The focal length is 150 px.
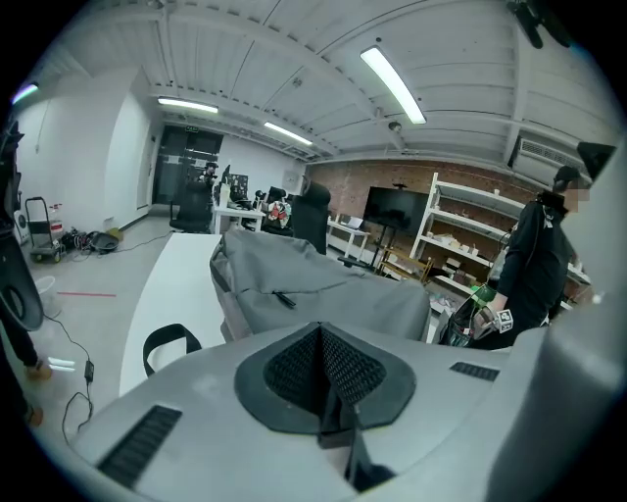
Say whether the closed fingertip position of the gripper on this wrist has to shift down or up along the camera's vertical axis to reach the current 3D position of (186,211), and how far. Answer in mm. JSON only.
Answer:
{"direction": "up", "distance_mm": 671}

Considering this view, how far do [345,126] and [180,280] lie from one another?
366.1cm

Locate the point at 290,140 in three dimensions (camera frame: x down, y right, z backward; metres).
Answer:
(-3.185, -0.773, -3.691)

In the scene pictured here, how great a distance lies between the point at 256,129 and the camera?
3.074m

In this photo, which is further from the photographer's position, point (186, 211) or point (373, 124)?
point (373, 124)

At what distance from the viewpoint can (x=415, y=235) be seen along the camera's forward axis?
2263 mm

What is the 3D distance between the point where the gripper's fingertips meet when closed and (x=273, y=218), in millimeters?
2618

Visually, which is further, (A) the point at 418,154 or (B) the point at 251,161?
(B) the point at 251,161

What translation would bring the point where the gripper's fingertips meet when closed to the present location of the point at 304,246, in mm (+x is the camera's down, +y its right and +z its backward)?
(-66, -47, -328)

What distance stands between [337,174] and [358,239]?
2.142 meters

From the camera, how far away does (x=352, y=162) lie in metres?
3.688

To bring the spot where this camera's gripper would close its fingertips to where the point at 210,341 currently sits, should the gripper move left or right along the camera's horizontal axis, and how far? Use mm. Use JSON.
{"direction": "left", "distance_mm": 169}

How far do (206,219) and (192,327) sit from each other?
254.6 cm

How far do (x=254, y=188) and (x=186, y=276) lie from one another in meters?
4.869

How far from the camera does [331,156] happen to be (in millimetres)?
4228

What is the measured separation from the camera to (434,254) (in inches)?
88.24

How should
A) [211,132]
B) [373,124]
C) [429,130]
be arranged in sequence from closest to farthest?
[429,130], [373,124], [211,132]

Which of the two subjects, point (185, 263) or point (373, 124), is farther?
point (373, 124)

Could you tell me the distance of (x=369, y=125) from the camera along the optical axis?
91.46 inches

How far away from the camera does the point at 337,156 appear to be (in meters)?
4.045

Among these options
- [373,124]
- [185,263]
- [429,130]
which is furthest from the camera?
[373,124]

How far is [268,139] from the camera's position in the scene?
3820 mm

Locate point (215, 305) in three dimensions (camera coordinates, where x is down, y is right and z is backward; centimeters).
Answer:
(10.8, -20.1, -24.9)

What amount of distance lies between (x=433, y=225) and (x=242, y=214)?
3022 mm

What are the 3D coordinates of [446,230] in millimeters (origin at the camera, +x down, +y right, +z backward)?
(-344, 2233, -2090)

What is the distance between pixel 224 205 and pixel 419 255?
3.136 m

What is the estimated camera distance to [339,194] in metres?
4.037
